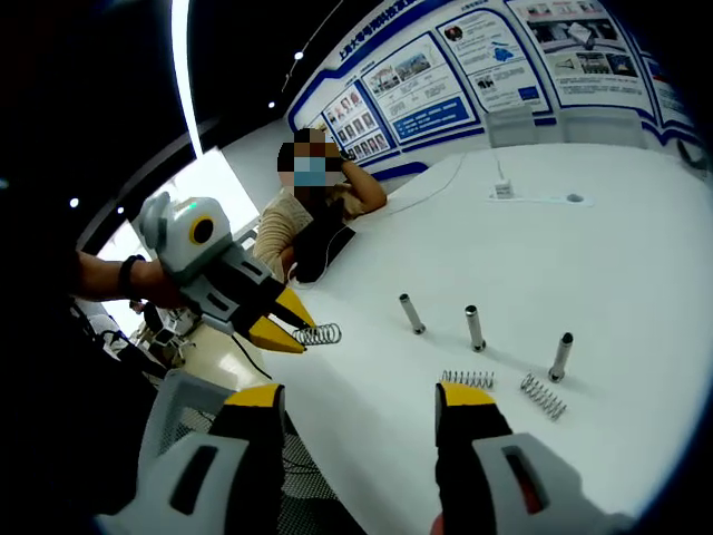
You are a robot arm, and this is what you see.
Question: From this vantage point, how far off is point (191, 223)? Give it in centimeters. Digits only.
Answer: 15.2

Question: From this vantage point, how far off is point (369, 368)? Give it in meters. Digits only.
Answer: 0.274

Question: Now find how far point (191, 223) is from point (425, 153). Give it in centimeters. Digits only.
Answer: 283.5

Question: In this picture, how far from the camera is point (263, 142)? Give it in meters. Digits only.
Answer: 3.984

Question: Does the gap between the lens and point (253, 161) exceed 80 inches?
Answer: yes

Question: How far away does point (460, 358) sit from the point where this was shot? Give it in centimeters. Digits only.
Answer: 22.2

